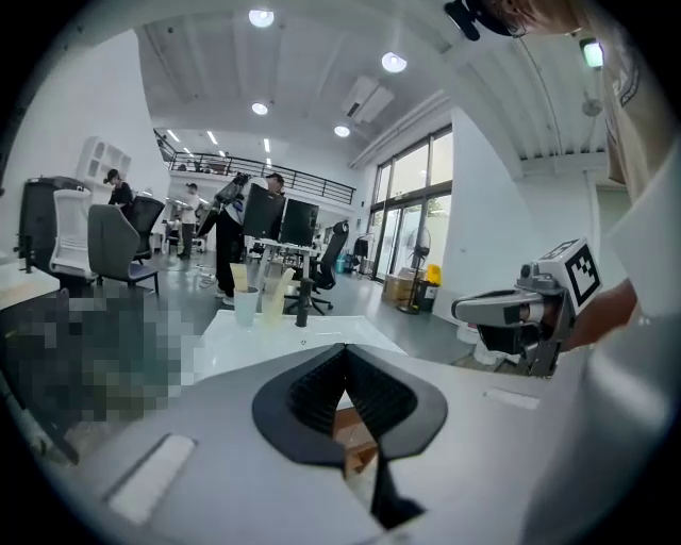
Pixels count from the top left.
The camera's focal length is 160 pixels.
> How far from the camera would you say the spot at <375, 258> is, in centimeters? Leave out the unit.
488.8
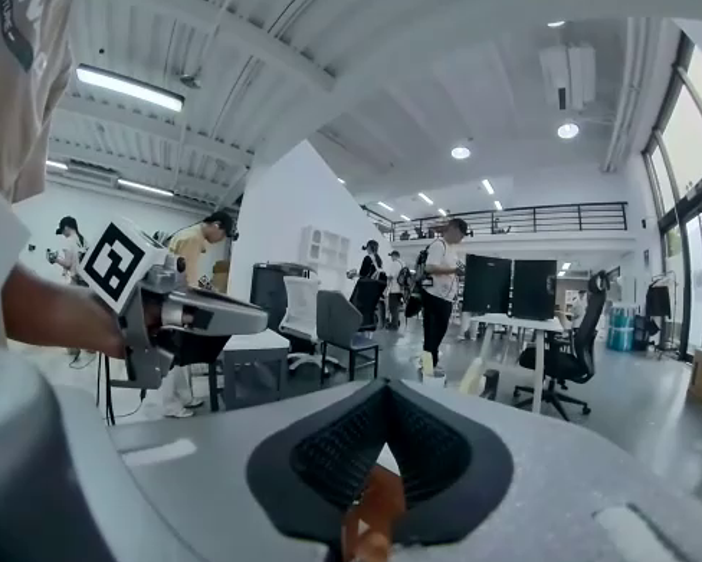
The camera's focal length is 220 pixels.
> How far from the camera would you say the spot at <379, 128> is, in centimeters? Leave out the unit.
530.5
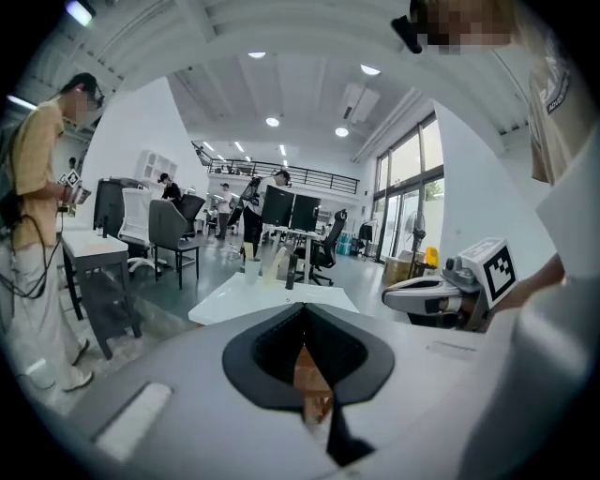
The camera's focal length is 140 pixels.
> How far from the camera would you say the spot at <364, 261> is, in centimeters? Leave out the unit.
434.7
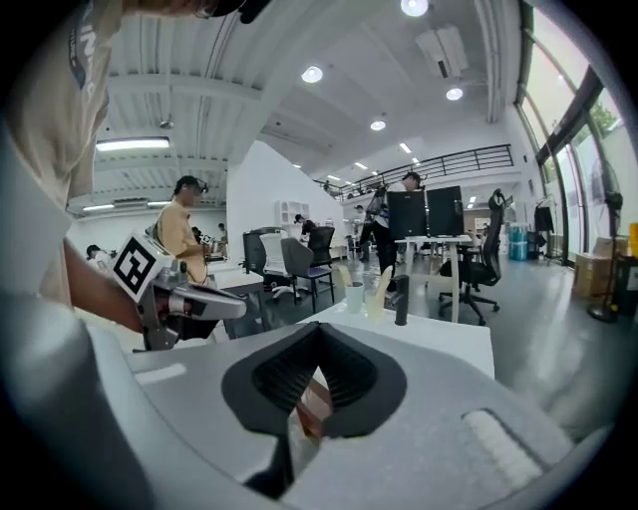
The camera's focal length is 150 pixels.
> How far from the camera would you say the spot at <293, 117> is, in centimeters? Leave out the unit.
429.0
